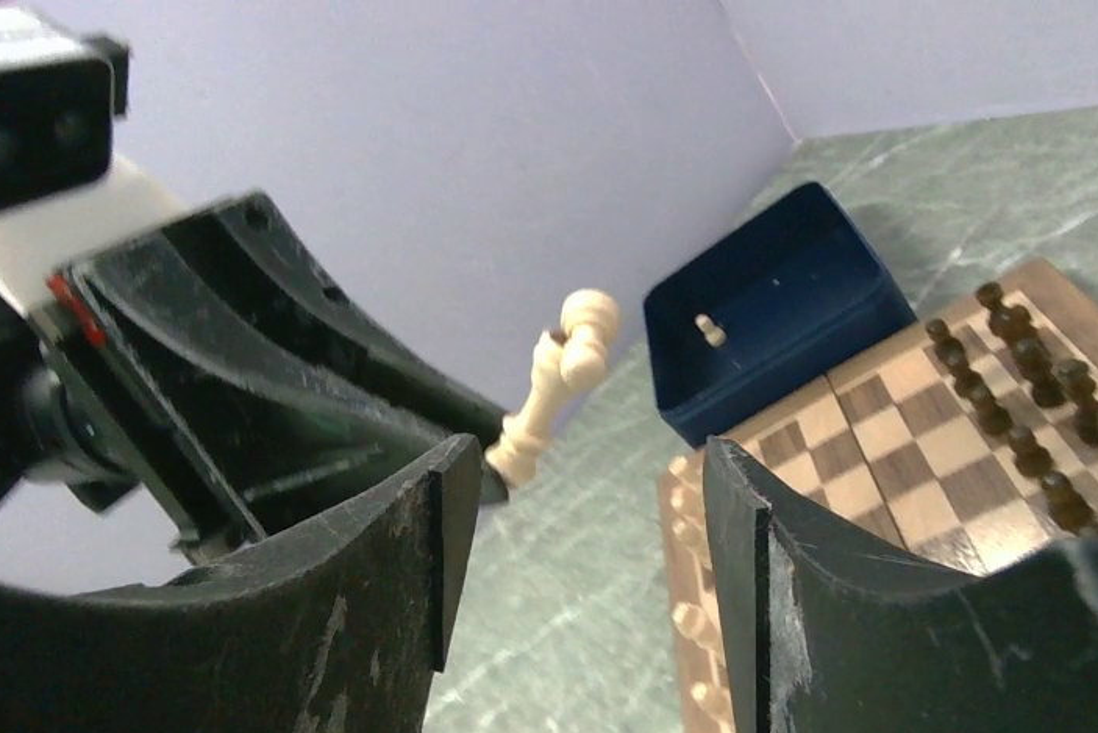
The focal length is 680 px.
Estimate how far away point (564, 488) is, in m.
0.617
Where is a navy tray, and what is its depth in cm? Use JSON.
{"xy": [791, 282], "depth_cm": 58.9}
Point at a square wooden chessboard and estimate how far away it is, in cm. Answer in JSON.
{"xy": [873, 444], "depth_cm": 39.3}
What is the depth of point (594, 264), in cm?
69.3
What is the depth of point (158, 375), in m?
0.181
